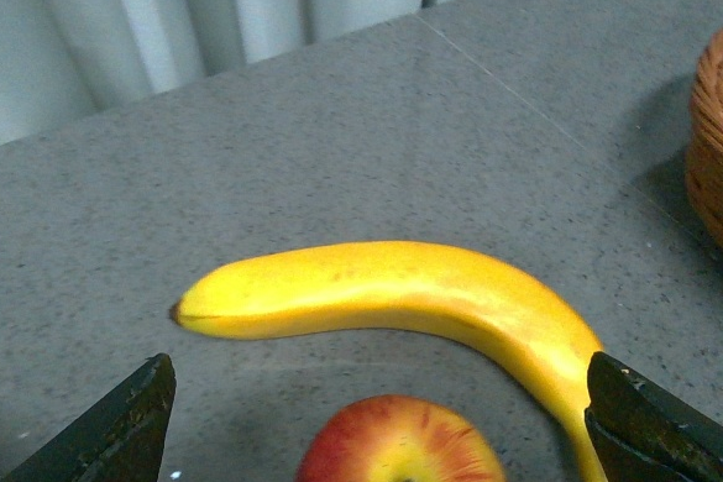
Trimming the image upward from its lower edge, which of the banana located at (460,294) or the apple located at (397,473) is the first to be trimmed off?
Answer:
the apple
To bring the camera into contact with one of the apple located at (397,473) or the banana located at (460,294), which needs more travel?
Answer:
the banana
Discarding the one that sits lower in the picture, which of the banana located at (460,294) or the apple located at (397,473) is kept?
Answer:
the banana
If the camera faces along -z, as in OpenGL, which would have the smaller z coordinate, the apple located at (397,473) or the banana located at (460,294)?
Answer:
the banana
